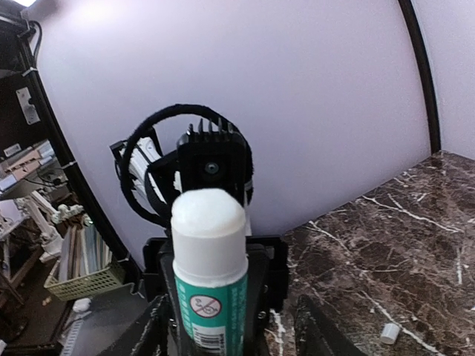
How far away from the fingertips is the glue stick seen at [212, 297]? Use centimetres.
3.3 centimetres
